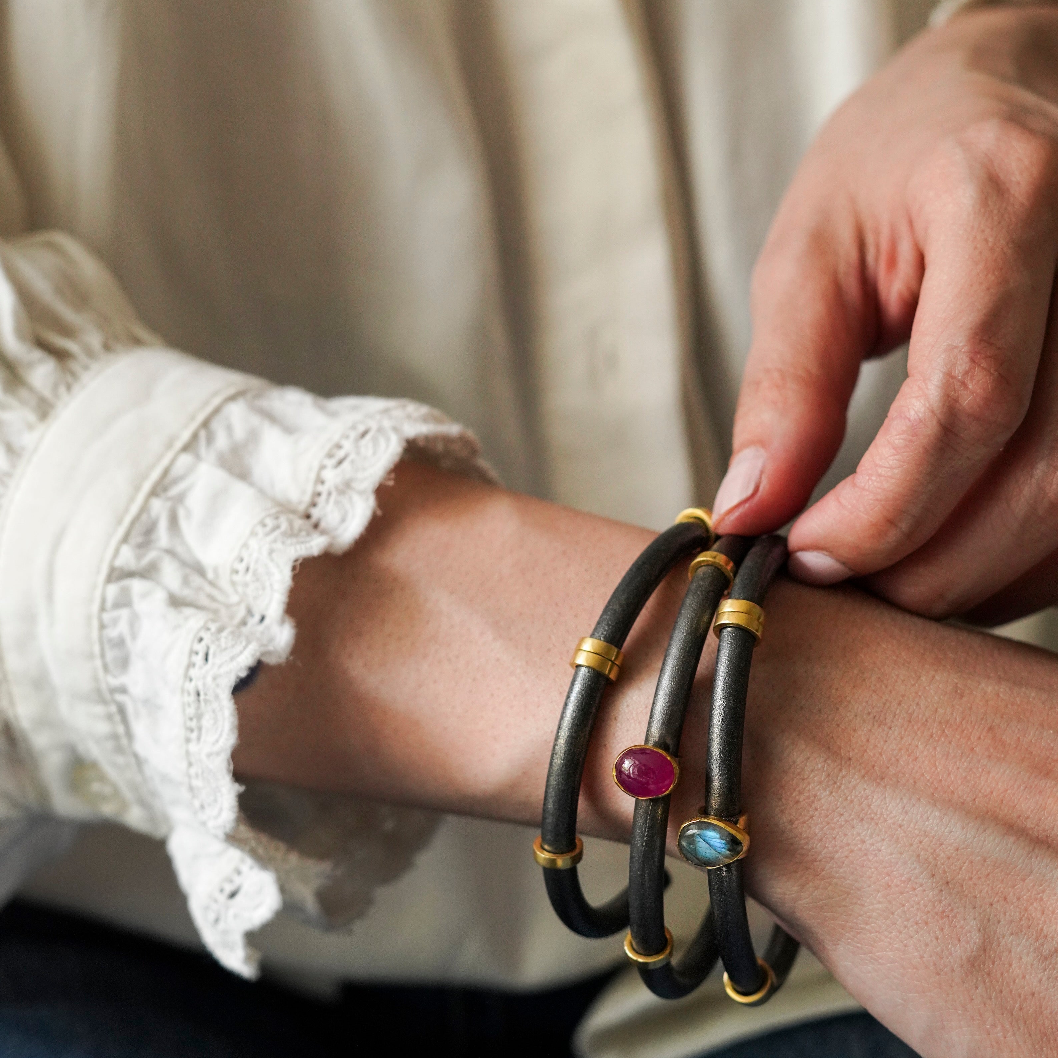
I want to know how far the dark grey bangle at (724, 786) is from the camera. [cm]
Relative to the camera, the dark grey bangle at (724, 786) sits at a depth of 25 centimetres.
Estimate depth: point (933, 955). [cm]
Judging by eye, point (933, 955) is 26 centimetres from the camera.
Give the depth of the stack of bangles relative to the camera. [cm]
The depth of the stack of bangles is 25 centimetres.
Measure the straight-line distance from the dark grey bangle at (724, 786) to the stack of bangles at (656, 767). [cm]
Straight-line distance, the dark grey bangle at (724, 786) to the stack of bangles at (656, 767): 1 centimetre.
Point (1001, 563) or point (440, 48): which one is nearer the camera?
Comparing point (1001, 563) and point (440, 48), the smaller distance from the camera belongs to point (1001, 563).
